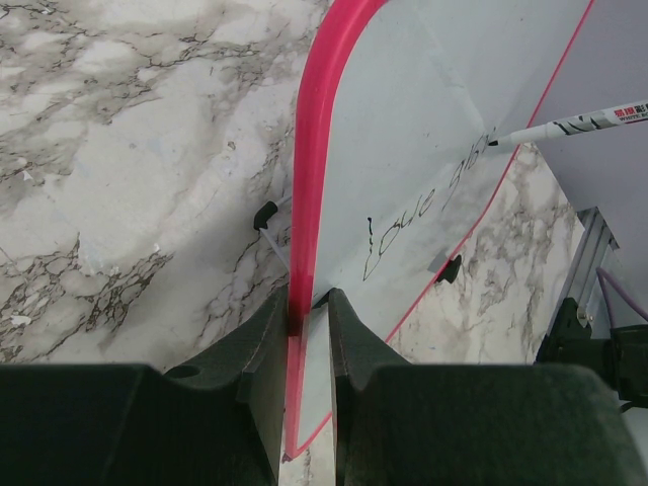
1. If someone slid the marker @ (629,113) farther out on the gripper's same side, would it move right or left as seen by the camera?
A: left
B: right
B
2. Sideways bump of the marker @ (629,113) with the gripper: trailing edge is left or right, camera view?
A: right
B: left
B
